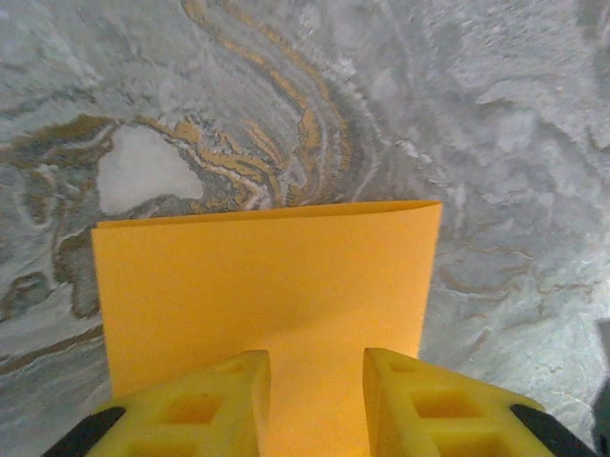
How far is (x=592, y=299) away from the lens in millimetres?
216

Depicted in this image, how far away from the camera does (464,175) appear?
5.25 inches

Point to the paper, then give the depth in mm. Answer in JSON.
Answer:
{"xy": [267, 276], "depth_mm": 99}

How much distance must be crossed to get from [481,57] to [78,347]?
0.143m

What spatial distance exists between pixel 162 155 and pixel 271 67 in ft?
0.109

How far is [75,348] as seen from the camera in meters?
0.081

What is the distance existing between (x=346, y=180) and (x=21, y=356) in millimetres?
87

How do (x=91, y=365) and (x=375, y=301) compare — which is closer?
(x=91, y=365)

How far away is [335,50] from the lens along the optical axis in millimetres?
96

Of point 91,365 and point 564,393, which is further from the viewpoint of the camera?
point 564,393

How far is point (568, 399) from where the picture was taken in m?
0.233

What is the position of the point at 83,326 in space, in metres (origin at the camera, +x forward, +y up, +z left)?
(0.081, -0.021, 0.049)

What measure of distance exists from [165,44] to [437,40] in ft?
0.262

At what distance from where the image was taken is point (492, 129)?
135 millimetres

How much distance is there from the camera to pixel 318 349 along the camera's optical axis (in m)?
0.115

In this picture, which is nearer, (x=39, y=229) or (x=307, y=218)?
(x=39, y=229)

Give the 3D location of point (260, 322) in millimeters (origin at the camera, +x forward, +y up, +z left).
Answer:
(102, -26, 13)

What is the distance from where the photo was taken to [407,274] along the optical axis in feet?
0.415
